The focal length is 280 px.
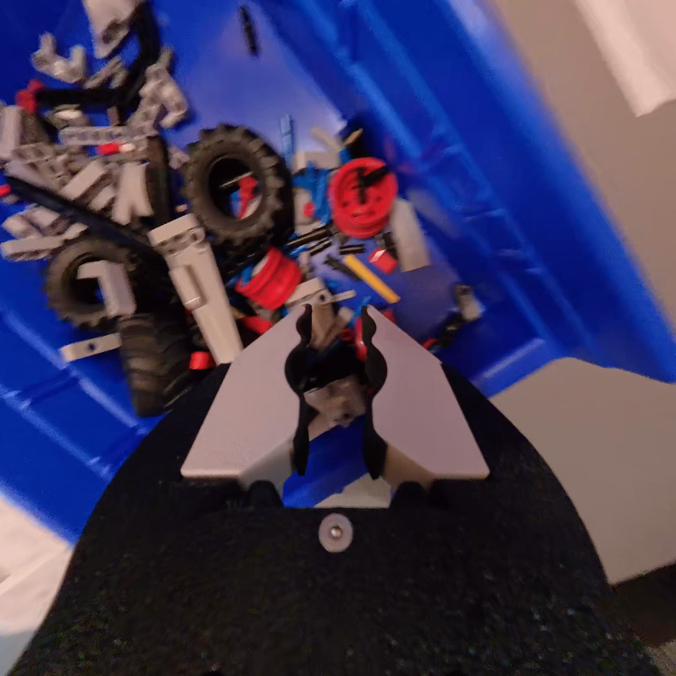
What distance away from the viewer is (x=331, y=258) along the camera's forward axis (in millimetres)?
166

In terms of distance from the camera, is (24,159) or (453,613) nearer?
(453,613)

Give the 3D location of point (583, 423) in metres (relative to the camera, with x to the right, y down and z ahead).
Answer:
(0.165, 0.057, 0.191)

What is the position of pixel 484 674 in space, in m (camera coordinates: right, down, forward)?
(0.019, 0.043, 0.037)

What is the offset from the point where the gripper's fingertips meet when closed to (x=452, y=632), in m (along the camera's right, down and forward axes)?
(0.016, 0.056, -0.113)

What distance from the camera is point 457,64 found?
0.206 feet

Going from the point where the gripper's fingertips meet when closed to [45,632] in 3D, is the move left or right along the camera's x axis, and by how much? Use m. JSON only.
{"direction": "left", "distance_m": 0.044}

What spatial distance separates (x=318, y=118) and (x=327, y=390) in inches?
5.74

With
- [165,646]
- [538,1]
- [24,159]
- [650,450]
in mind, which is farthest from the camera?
[650,450]

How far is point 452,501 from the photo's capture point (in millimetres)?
59

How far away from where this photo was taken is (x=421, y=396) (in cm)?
8.3

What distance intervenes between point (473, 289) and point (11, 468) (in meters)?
0.229

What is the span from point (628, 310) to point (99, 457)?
0.213 m

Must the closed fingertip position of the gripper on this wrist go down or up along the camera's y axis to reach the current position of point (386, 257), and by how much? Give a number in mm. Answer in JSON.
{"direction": "up", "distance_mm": 31}

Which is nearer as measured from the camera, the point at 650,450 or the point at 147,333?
the point at 147,333

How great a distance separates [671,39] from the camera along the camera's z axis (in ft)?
0.406

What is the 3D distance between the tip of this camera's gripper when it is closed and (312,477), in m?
0.099

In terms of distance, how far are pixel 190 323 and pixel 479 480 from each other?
16.7cm

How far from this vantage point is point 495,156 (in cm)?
7.3

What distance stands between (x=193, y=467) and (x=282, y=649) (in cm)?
3.8

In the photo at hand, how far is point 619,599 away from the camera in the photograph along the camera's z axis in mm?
243

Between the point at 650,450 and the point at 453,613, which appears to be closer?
the point at 453,613

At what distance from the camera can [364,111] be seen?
113 mm

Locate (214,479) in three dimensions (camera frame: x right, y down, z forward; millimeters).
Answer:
(-27, 31, 62)

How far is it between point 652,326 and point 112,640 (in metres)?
0.120

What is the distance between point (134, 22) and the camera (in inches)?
5.37

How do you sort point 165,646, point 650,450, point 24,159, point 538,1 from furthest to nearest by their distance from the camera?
point 650,450 → point 24,159 → point 538,1 → point 165,646
